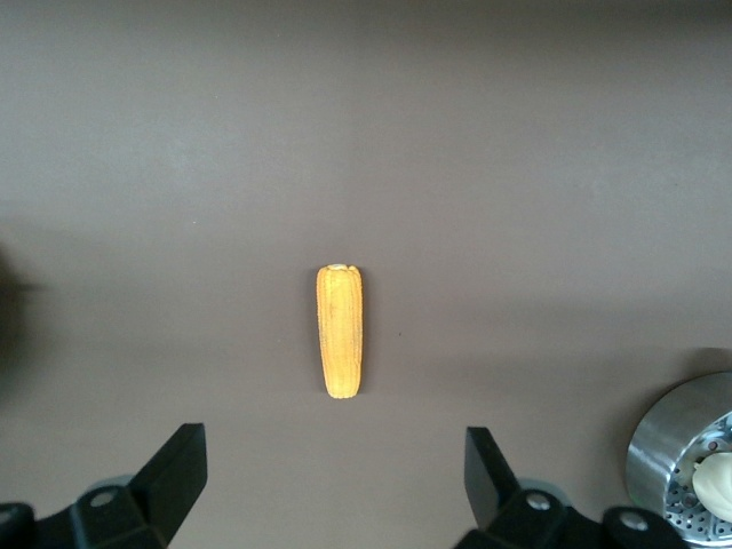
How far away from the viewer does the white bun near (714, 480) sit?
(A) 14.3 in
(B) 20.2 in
B
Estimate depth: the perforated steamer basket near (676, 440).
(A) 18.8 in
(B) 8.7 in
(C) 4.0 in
A
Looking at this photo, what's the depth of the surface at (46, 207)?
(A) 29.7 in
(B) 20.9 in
B
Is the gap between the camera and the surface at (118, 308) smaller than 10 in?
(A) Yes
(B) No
B
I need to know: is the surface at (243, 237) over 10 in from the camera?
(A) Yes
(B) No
A
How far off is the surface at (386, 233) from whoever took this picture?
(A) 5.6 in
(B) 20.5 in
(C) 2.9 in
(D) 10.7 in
B
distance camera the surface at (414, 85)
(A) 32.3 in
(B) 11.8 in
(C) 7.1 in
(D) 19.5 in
D
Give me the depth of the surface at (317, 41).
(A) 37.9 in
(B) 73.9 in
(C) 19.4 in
C
